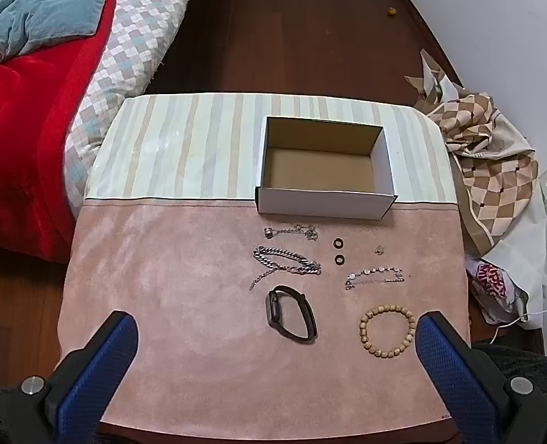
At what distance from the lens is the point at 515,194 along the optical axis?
2.446 feet

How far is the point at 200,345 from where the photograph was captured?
39.0cm

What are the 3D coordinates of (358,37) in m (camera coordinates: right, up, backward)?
(0.402, 0.872, -1.389)

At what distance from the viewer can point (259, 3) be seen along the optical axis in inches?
58.87

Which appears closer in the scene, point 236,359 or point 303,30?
point 236,359

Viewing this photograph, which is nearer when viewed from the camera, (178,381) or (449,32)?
(178,381)

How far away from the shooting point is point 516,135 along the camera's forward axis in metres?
0.788

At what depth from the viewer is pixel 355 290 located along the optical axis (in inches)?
16.87

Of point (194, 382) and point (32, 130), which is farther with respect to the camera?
point (32, 130)

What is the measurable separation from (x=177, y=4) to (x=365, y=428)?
3.296 feet

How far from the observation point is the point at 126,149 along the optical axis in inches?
20.11

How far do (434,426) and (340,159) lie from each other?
16.40 inches

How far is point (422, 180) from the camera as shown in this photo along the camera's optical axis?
0.505 m

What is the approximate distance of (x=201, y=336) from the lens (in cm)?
39.5

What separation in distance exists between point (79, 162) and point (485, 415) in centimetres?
58.3

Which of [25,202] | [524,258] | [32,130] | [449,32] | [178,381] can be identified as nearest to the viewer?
[178,381]

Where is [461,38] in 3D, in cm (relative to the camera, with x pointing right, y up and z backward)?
(79.5, 77.2, -111.0)

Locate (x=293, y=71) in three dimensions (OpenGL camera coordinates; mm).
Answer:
(81, 598, -1245)

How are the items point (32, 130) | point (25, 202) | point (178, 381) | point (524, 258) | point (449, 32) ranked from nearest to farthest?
point (178, 381)
point (32, 130)
point (25, 202)
point (524, 258)
point (449, 32)

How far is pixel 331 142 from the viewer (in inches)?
19.62

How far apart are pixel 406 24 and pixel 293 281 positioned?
1.702 m

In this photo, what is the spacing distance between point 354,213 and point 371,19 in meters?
1.511

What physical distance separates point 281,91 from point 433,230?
90.3cm
